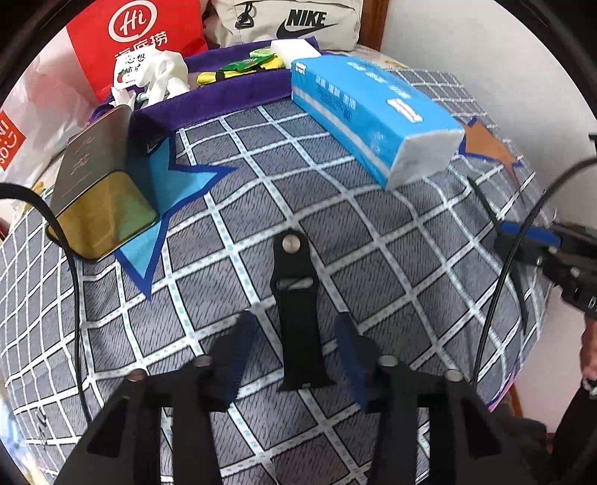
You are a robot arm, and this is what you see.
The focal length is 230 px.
Of the two, the spot at x=377, y=371 and the spot at x=294, y=403, the one nearest the camera is the spot at x=377, y=371.
Along the camera's viewing axis, the spot at x=378, y=89 is 130 mm out.
The spot at x=394, y=115 is at a depth of 117 mm.
The spot at x=144, y=338 is at a depth of 112 mm.
